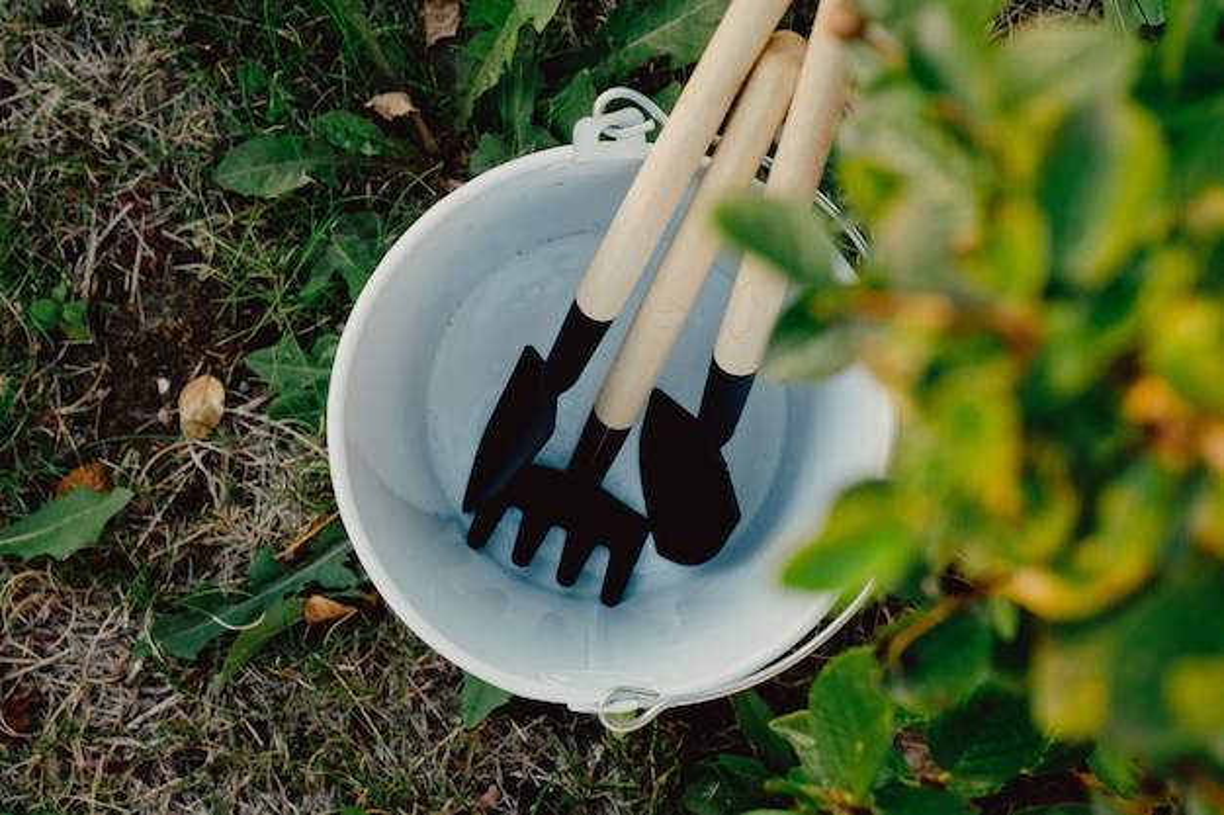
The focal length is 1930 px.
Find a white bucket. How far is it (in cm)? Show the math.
Location: (452, 395)
Endpoints: (399, 243), (751, 683)
Span in the image = √((751 - 399)² + (683 - 243)²) = 563 px
True span ≈ 22.9 cm
Depth = focal length · true span / span in the image = 1930 · 22.9 / 563 = 78.5 cm
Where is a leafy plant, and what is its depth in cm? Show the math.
Location: (255, 602)
Endpoints: (141, 653), (350, 554)
Span in the image = √((350 - 141)² + (653 - 554)²) = 231 px
True span ≈ 10.6 cm
Depth = focal length · true span / span in the image = 1930 · 10.6 / 231 = 88.6 cm
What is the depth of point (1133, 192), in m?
0.43
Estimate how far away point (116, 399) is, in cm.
90.7
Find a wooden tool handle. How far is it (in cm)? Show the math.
Location: (700, 231)
Endpoints: (611, 427), (794, 36)
Span in the image = √((794 - 611)² + (427 - 36)²) = 432 px
True span ≈ 15.9 cm
Depth = focal length · true span / span in the image = 1930 · 15.9 / 432 = 71.0 cm
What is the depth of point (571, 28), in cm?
88.9
